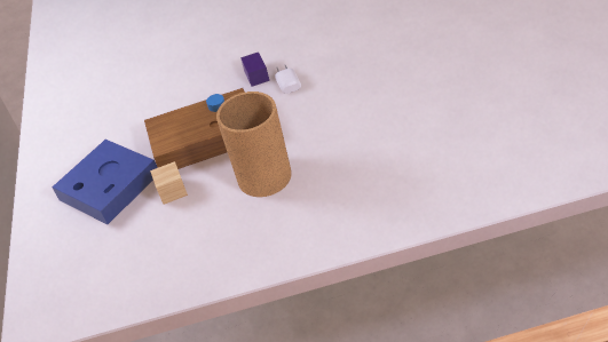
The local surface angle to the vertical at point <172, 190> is 0°.
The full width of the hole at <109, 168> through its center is 1 inch.
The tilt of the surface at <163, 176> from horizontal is 1°.
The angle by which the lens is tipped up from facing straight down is 45°.
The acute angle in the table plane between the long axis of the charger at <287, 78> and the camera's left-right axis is 72°.
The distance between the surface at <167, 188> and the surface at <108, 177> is 3 inches.
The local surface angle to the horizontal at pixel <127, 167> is 0°.
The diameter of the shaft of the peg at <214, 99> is 1 inch.
